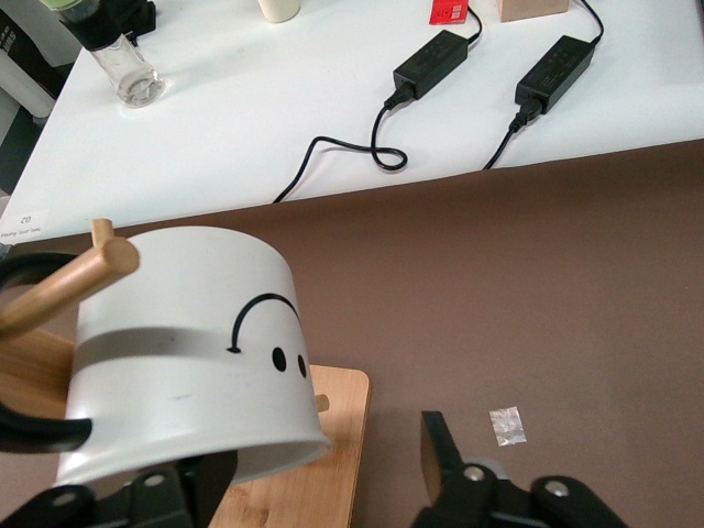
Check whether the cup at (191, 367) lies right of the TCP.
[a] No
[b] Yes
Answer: [a]
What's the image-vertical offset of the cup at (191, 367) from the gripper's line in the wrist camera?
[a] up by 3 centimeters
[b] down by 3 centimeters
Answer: [a]
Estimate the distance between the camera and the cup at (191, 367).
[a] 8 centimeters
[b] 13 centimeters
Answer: [b]
